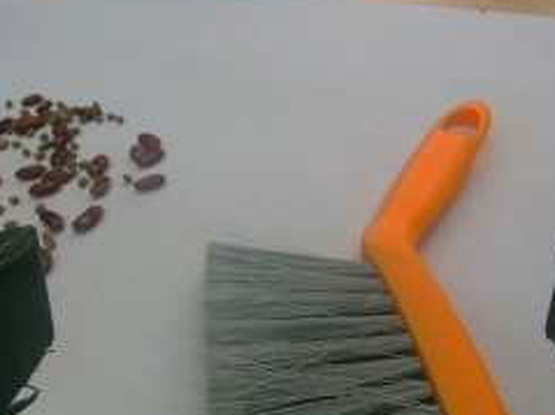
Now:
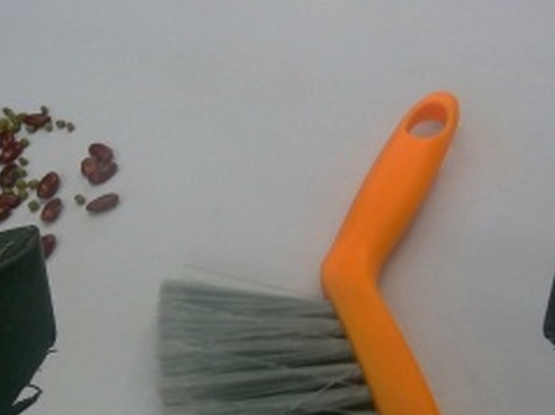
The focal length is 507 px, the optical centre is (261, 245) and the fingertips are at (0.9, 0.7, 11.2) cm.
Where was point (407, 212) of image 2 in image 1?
[443, 196]
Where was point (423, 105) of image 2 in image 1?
[458, 109]
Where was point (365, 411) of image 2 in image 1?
[408, 355]
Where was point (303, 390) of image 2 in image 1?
[346, 338]
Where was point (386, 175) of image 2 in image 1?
[424, 162]
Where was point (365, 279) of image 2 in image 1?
[405, 245]
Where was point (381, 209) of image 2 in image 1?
[420, 190]
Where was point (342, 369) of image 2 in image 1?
[385, 320]
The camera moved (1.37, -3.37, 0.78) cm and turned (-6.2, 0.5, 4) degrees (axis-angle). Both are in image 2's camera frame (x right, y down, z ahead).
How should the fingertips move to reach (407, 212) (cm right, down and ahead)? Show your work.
In image 1: (443, 196)
Lens distortion: small
Corrected for the turn = (443, 196) rotated by (6.2, -0.5, -4) degrees = (435, 127)
Parallax in y = 127 - 212 = -85 px
Pixels from centre = 127 - 245 = -118 px
Depth = (focal length · move down - pixels from centre · move ahead) / parallax = (507 · (-3.37) - (-118) · 0.78) / (-85) = (-1708.59 - (-92.04)) / (-85) = -1616.55 / (-85) = 19.0 cm
Right of the camera = (x - centre x) · depth / focal length = (407 - 261) · 19.0 / 507 = 5.5 cm
Down from the camera = (y - centre y) · depth / focal length = (212 - 245) · 19.0 / 507 = -1.2 cm
From the fingertips = (right, down, depth) - fingertips = (5.5, -1.2, 19.0) - (0.9, 0.7, 11.2) = (4.6, -1.9, 7.8) cm
Between the fingers? no
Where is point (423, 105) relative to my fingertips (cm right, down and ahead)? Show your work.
In image 1: (458, 109)
Lens distortion: small
Corrected for the turn = (458, 109) rotated by (6.2, -0.5, -4) degrees = (448, 35)
Parallax in y = 35 - 105 = -70 px
Pixels from centre = 35 - 245 = -210 px
Depth = (focal length · move down - pixels from centre · move ahead) / parallax = (507 · (-3.37) - (-210) · 0.78) / (-70) = (-1708.59 - (-163.8)) / (-70) = -1544.79 / (-70) = 22.1 cm
Right of the camera = (x - centre x) · depth / focal length = (423 - 261) · 22.1 / 507 = 7.1 cm
Down from the camera = (y - centre y) · depth / focal length = (105 - 245) · 22.1 / 507 = -6.1 cm
From the fingertips = (right, down, depth) - fingertips = (7.1, -6.1, 22.1) - (0.9, 0.7, 11.2) = (6.2, -6.8, 10.9) cm
Between the fingers? no
